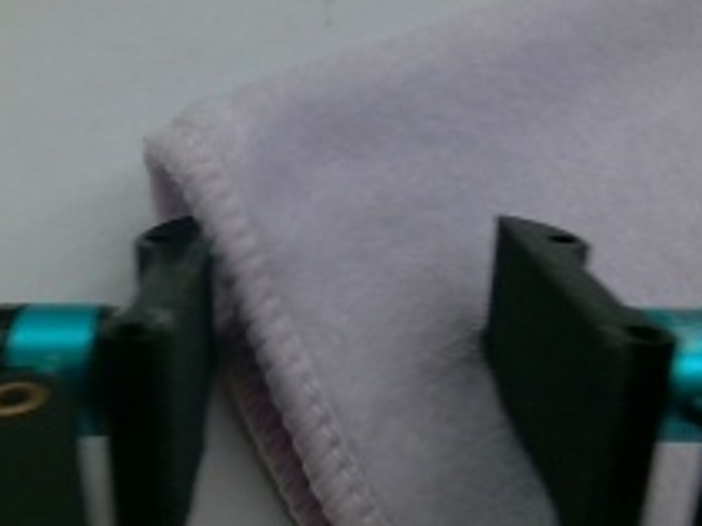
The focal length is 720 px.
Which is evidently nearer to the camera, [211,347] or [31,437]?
[31,437]

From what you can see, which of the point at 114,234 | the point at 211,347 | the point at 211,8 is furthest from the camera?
the point at 211,8

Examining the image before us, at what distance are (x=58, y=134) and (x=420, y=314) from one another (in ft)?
0.244

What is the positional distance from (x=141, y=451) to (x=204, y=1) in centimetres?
10.7

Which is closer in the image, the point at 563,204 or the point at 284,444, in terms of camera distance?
the point at 284,444

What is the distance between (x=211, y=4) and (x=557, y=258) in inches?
3.77

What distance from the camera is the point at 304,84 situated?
0.109 meters

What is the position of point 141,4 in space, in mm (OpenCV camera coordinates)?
(-44, -53, 145)

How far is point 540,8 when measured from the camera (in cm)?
15.2

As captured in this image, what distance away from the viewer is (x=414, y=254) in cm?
10.3

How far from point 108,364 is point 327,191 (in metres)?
0.046

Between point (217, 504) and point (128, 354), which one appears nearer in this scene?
point (128, 354)

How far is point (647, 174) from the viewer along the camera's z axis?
137mm

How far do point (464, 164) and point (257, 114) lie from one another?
0.035 metres

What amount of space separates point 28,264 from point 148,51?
51 mm

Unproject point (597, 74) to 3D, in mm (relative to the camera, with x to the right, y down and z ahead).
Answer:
(49, -38, 148)

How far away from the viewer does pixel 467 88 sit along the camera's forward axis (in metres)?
0.127

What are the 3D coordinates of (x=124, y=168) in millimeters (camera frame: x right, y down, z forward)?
(-40, -17, 124)

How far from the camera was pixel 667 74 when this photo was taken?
0.151 meters

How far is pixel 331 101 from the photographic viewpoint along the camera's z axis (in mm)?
109

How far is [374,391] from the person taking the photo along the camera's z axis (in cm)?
9.1

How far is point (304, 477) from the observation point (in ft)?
0.314

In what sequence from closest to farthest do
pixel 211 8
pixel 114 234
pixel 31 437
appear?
1. pixel 31 437
2. pixel 114 234
3. pixel 211 8
